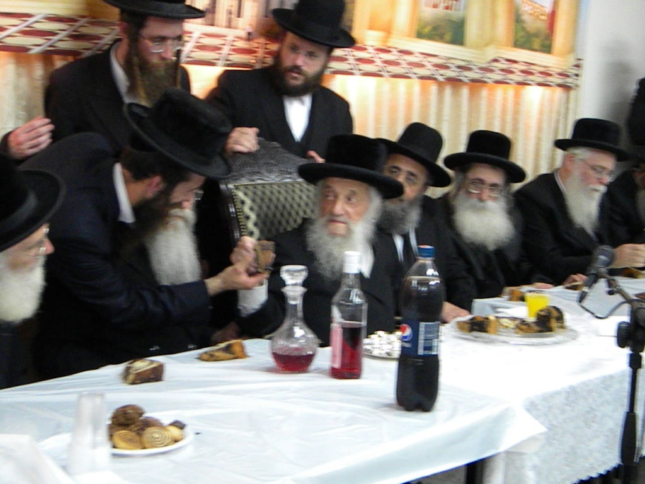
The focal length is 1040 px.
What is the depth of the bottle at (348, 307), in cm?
235.9
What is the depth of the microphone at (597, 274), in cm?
282.2
